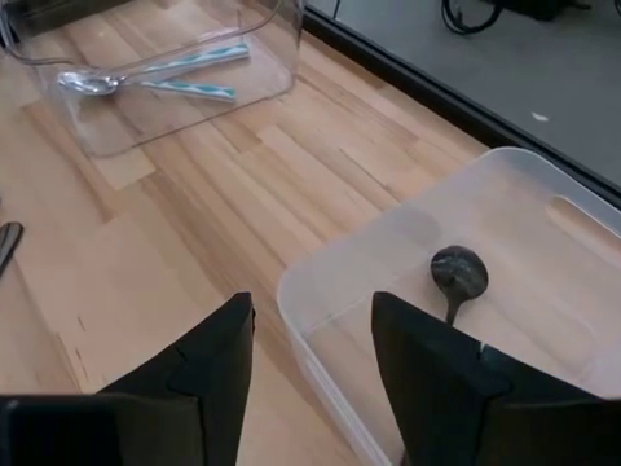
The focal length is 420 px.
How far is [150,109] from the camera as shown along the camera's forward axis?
42.2 centimetres

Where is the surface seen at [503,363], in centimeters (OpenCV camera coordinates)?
(3.2, 2.1, 7.1)

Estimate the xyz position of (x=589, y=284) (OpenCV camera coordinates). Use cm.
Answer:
(20.4, 3.8, 32.1)

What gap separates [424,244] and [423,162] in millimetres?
91

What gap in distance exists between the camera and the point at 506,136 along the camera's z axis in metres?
0.39

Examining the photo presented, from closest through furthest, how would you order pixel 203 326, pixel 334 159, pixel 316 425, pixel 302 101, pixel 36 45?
pixel 203 326 → pixel 316 425 → pixel 334 159 → pixel 302 101 → pixel 36 45

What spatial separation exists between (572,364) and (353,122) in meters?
0.27

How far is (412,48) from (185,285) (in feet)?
6.45

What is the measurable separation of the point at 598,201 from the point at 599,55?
2.14 metres

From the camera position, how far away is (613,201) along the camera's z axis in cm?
34.4

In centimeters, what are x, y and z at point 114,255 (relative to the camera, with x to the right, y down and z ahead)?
(-15.6, 1.8, 32.1)

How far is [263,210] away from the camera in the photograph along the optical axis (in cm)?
35.2

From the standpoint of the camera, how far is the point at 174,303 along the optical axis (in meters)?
0.30

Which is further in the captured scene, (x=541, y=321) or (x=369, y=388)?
(x=541, y=321)

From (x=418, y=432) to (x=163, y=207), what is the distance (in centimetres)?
31.1

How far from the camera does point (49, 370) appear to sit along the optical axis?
26.7 cm

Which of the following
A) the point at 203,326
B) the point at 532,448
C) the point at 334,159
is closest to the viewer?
the point at 532,448

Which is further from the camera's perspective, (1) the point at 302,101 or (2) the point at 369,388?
(1) the point at 302,101

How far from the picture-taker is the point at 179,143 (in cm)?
39.6

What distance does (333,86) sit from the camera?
454 mm

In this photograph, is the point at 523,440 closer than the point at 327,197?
Yes

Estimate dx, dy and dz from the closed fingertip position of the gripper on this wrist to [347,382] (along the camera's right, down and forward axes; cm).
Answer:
(2.1, 7.7, 16.1)

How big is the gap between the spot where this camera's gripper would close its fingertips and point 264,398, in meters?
0.18

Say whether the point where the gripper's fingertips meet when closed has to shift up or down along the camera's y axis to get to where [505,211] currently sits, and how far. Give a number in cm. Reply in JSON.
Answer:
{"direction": "up", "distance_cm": 3.7}

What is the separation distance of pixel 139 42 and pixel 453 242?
43.4cm

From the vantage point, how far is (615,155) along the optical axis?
5.215ft

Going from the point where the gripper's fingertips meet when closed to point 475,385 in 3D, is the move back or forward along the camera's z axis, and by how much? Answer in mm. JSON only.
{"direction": "back", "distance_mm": 45}
